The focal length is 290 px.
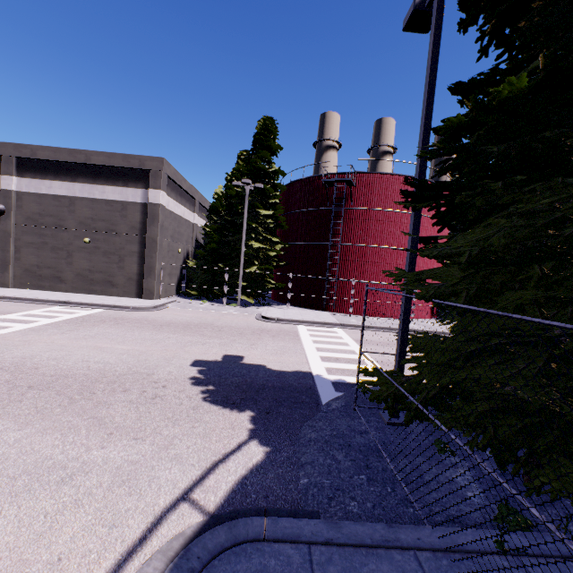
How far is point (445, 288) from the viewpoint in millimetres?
4453

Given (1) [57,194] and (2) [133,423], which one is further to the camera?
(1) [57,194]

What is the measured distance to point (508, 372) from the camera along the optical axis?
162 inches

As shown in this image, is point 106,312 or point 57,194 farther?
point 57,194

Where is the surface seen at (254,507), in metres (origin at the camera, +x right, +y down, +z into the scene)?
(-0.45, 3.13, 4.06)

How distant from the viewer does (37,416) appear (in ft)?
19.4

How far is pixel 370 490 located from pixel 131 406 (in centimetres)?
541

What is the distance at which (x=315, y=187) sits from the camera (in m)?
26.2

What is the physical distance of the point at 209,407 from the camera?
6.91m

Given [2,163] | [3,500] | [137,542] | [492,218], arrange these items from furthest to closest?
[2,163]
[492,218]
[3,500]
[137,542]

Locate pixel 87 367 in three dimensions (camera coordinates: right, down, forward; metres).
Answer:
(-6.06, 2.46, 8.71)

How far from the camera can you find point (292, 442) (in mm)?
5785

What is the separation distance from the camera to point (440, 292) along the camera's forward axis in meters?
4.38

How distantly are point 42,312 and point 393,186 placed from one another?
25929mm

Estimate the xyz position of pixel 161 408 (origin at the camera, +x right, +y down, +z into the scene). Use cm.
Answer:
(-291, 285, 667)

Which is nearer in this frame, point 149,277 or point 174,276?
point 149,277

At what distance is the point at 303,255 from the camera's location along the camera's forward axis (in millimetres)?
27047

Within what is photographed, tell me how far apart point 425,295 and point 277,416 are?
14.7 feet

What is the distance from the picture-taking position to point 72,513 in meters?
3.80

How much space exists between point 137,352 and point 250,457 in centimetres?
717

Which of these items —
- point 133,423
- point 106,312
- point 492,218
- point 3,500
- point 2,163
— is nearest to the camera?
point 3,500

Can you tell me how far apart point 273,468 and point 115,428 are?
10.9ft

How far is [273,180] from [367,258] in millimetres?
11501
